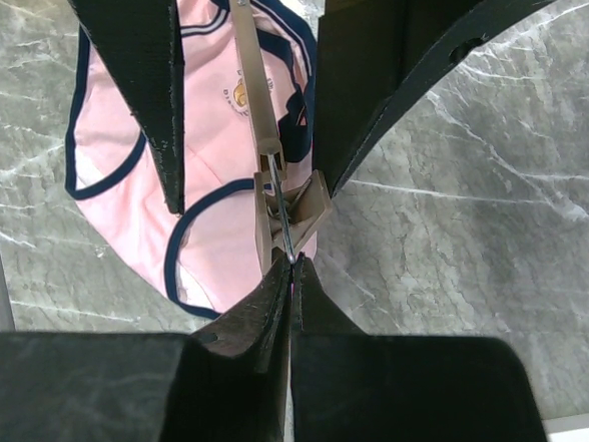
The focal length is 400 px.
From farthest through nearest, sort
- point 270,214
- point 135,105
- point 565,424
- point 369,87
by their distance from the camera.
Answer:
point 565,424 > point 270,214 > point 369,87 > point 135,105

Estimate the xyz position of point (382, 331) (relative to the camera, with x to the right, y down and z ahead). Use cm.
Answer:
(6.5, 8.2, 29.2)

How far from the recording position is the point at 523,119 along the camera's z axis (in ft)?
0.978

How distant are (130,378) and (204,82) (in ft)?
0.979

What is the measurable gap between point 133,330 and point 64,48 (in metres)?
0.223

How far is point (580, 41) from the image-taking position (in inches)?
11.83

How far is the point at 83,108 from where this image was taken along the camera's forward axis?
0.302m

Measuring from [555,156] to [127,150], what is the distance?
327 millimetres

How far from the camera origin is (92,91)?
302 millimetres

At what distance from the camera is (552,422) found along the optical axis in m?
0.281

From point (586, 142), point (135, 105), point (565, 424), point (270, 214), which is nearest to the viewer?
point (135, 105)

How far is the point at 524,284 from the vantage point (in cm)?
29.1

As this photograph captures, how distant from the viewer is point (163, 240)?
295 millimetres

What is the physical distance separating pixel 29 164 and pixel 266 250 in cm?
24.8

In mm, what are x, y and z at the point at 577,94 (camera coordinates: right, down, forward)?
(223, -99, 298)

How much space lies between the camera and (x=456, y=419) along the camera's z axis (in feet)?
0.097

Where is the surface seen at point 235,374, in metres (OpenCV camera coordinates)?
(-0.007, 0.018, 0.046)

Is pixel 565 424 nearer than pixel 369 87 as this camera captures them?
No

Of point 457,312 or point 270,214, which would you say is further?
point 457,312

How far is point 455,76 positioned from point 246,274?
221mm

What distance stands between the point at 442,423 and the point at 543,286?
31.8 cm

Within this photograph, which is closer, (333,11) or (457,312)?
(333,11)

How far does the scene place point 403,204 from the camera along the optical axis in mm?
296
